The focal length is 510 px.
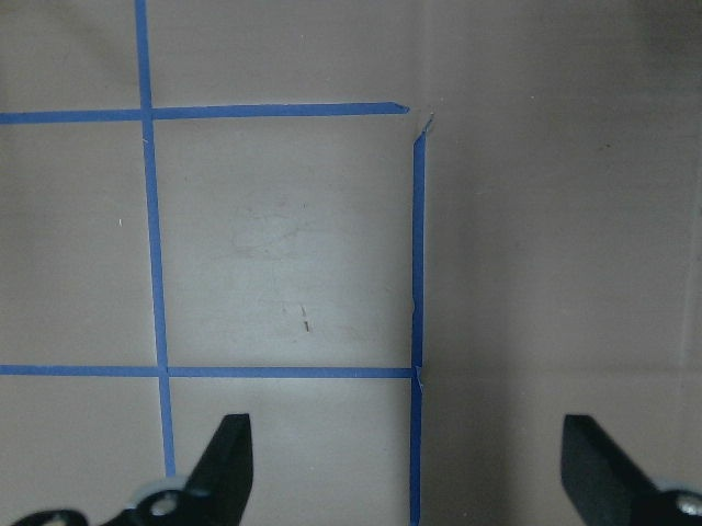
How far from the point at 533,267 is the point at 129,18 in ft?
1.37

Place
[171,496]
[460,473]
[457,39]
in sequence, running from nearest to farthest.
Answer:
[171,496] → [457,39] → [460,473]

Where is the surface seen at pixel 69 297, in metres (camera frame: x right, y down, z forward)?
(-0.268, 0.031, 0.479)

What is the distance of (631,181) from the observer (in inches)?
17.36

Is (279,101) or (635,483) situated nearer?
(635,483)

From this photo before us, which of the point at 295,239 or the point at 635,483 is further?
the point at 295,239

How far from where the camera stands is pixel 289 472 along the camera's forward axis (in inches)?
19.42

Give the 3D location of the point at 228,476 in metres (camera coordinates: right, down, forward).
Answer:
(-0.030, 0.051, 0.123)

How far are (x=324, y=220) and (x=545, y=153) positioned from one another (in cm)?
20.2

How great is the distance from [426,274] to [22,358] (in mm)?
395

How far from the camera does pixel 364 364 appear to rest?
47.5 centimetres

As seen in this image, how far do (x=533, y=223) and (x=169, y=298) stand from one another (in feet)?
1.11

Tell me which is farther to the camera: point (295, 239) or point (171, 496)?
point (295, 239)

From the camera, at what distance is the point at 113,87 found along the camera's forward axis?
1.477ft

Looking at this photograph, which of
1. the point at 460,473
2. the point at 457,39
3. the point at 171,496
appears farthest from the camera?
the point at 460,473

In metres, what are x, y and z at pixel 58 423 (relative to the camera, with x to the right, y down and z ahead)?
(-0.290, 0.156, 0.498)

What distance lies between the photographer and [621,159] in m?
0.44

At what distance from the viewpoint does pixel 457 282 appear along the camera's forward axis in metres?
0.46

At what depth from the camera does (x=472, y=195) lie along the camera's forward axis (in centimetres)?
45.0

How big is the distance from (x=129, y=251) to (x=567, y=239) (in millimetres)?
397

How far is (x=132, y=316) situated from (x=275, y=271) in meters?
0.14

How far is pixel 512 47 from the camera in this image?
1.415ft

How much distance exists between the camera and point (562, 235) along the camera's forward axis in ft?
1.48
